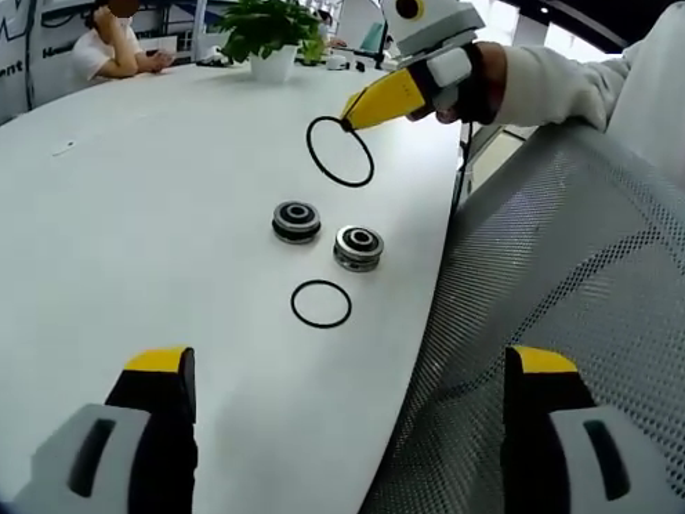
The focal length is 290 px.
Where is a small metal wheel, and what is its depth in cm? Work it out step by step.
Position in the image: (357, 245)
Edge pixels: (334, 244), (382, 254)
Apparent size = sqrt((382 - 334)^2 + (254 - 244)^2) = 49 px
True size: about 4.0 cm
Depth = focal length * true size / apparent size = 290 * 4.0 / 49 = 23.7 cm
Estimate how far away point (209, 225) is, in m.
0.245
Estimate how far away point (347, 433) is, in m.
0.131
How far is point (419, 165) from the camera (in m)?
0.464
